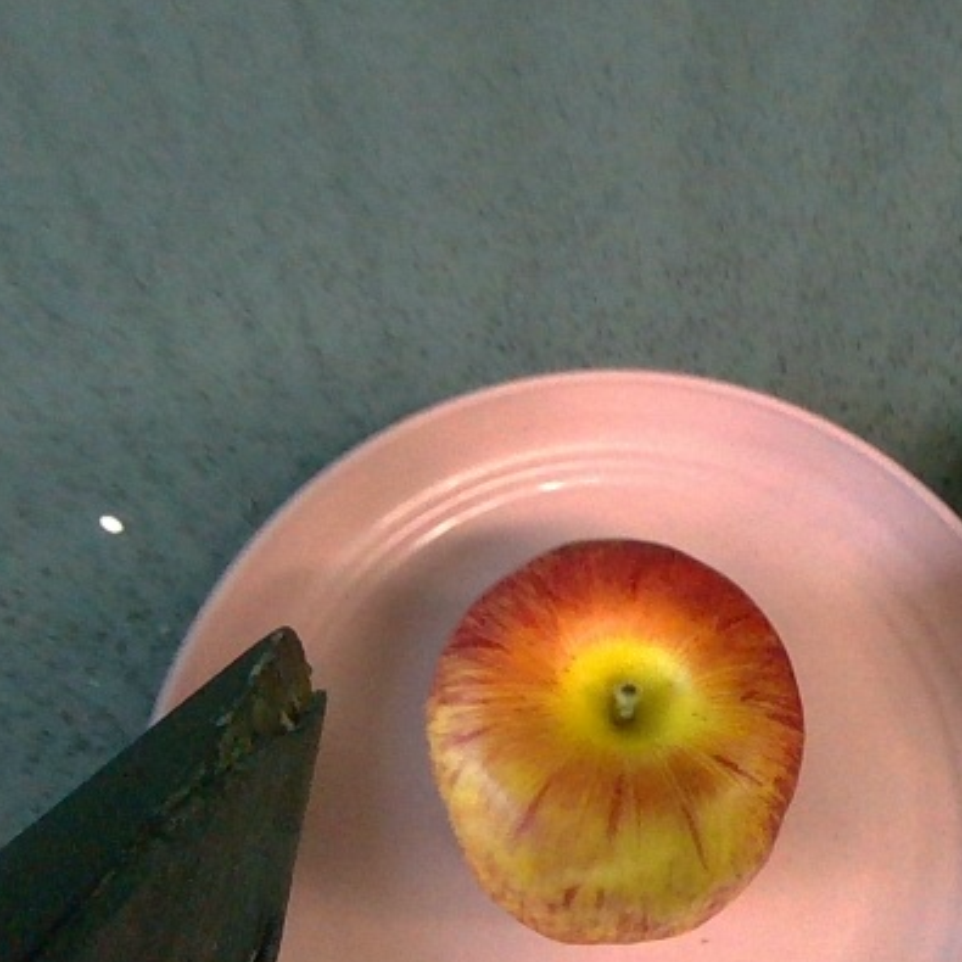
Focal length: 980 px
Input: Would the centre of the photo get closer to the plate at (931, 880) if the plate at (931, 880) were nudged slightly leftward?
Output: yes
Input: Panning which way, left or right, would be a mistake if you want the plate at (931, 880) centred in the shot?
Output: left
